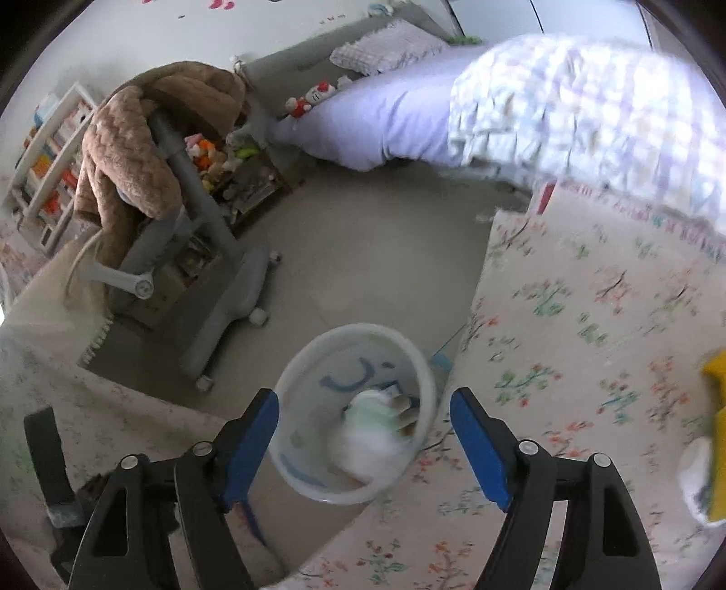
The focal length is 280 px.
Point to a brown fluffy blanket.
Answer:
(132, 154)

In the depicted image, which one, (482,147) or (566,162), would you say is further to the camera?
(482,147)

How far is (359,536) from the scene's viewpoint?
175mm

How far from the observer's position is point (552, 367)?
0.589ft

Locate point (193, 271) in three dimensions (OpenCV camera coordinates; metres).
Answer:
(-0.972, -0.273, 1.363)

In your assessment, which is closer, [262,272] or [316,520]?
[316,520]

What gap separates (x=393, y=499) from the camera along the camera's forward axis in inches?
7.11

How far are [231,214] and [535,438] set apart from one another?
1619 millimetres

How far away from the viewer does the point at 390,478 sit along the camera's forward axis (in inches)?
7.66

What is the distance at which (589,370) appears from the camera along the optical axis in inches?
6.40

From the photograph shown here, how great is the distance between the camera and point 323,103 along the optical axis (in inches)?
33.87

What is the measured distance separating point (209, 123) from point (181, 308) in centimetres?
79.8

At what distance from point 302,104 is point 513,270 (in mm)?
1191

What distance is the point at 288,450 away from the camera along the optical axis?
0.903 ft

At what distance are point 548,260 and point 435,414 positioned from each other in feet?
0.592

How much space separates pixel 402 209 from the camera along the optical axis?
898 mm

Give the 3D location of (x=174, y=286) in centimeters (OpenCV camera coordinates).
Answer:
(-107.7, -18.9, 130.6)

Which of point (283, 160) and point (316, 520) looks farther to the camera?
point (283, 160)
